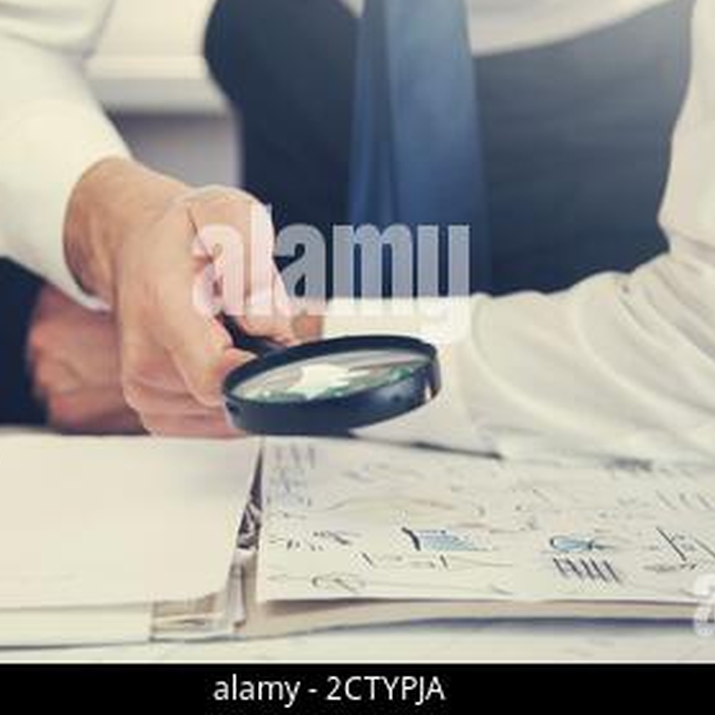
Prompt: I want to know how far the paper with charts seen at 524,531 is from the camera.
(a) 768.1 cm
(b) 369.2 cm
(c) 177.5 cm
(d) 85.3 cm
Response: d

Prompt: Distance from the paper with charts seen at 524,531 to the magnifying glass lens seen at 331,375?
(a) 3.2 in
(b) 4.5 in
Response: b

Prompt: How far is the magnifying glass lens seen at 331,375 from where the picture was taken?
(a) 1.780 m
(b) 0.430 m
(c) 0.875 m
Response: c

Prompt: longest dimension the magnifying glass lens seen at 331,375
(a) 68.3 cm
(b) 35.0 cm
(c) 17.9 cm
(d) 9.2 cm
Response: d

